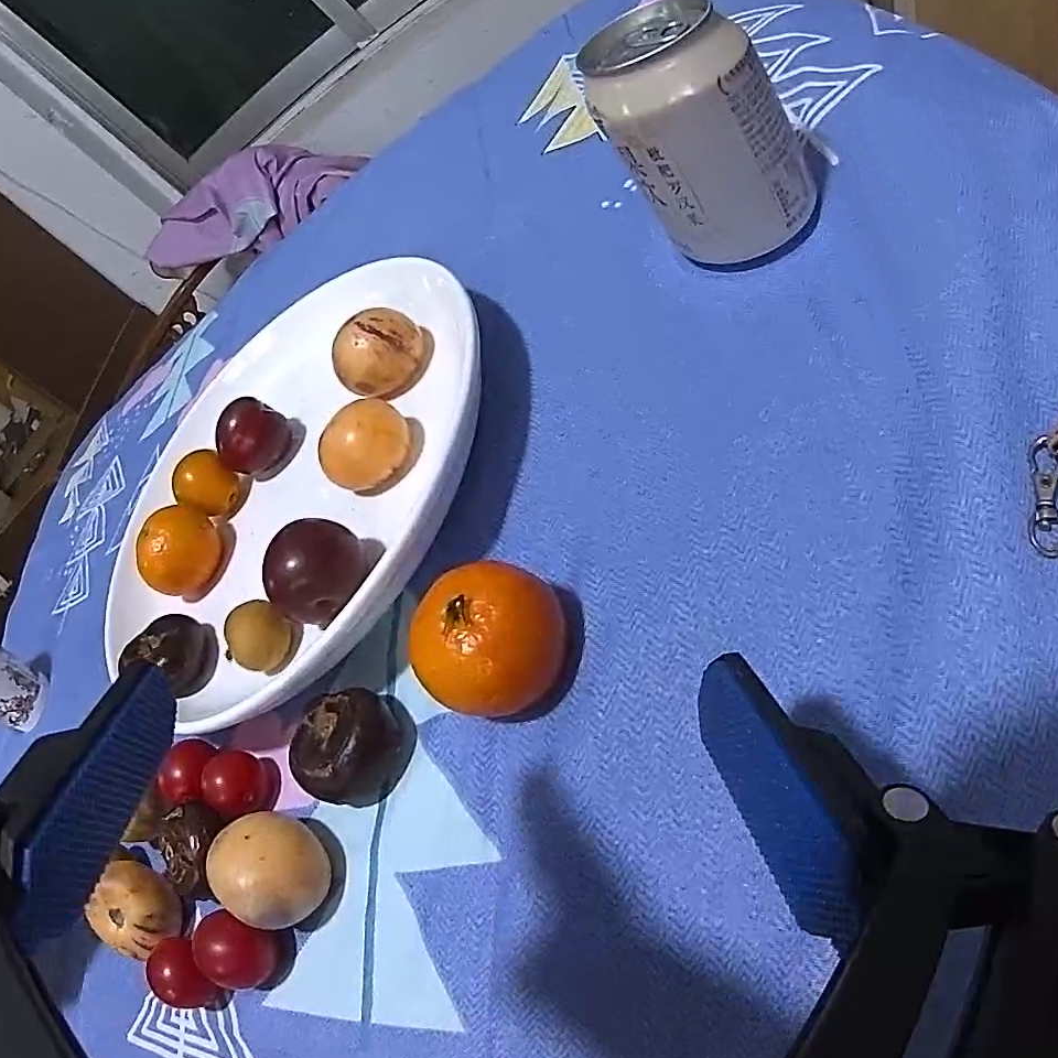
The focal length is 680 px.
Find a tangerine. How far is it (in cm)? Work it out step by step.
Location: (487, 630)
Edges: (409, 638), (564, 638)
Span in the image = 564 − 409 = 155 px
Actual span ≈ 4.3 cm
Depth = focal length × actual span / span in the image = 680 × 4.3 / 155 = 18.9 cm
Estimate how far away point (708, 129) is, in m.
0.18
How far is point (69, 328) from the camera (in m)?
1.29
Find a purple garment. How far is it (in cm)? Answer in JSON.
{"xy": [260, 193], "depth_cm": 103.5}
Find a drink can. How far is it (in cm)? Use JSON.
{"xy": [677, 88], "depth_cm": 17.4}
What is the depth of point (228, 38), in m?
1.19
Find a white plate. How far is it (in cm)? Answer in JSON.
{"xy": [284, 367], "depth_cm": 39.4}
